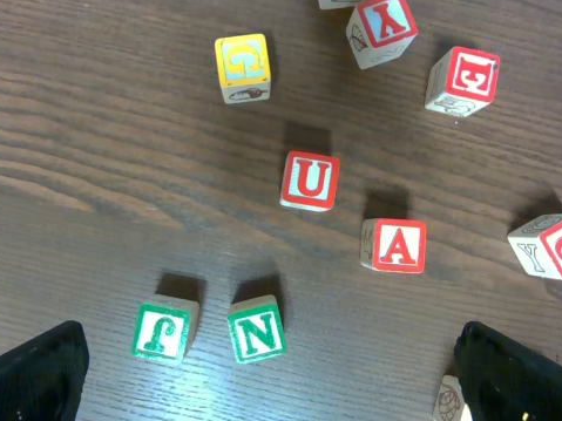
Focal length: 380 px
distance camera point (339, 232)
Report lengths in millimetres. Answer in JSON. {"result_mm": 251}
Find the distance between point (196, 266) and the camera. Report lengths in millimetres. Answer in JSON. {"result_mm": 245}
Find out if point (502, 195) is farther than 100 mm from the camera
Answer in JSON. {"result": true}
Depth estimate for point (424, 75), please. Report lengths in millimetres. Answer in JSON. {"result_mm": 261}
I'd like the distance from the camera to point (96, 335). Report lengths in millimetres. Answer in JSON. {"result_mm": 239}
